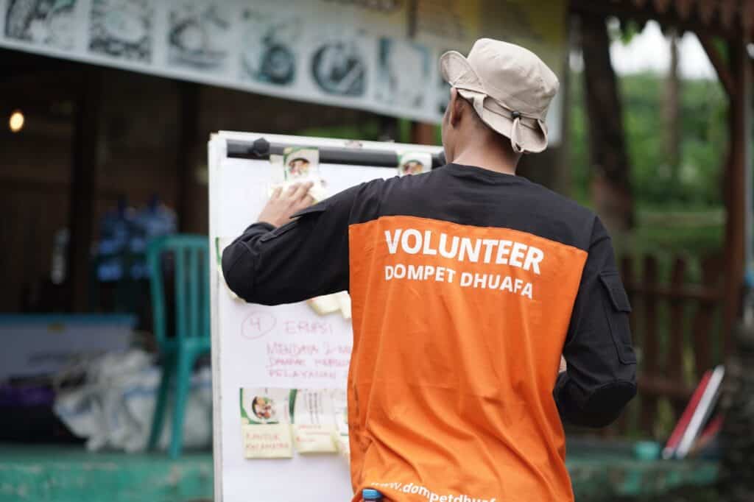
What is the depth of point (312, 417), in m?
3.24
